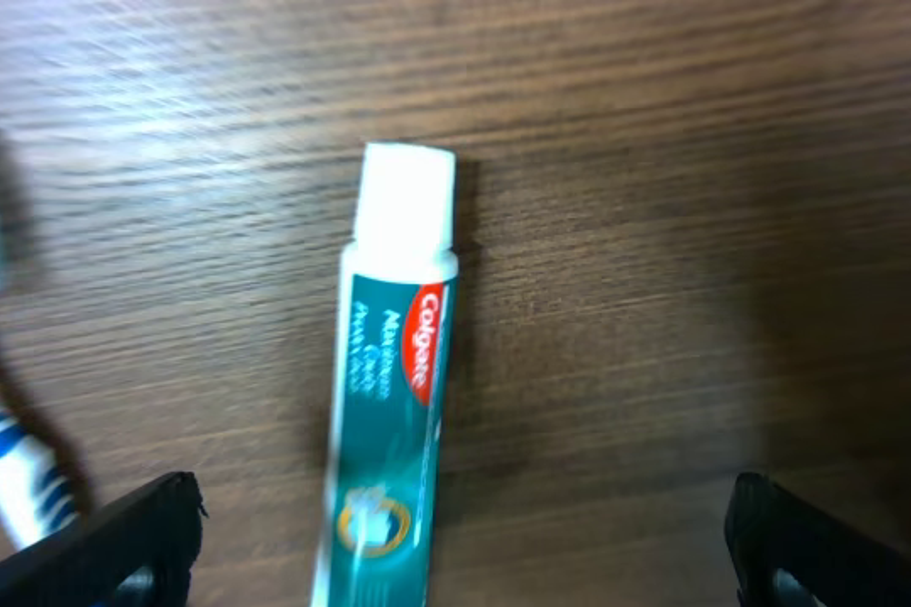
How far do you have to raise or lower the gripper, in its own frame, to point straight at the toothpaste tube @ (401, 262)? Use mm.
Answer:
36 millimeters up
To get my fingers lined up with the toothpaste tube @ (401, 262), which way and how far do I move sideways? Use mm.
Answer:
11 millimeters to the left
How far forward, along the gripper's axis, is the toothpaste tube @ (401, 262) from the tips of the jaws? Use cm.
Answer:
2.0 centimeters
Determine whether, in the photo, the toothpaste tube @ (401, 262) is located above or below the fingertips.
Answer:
above
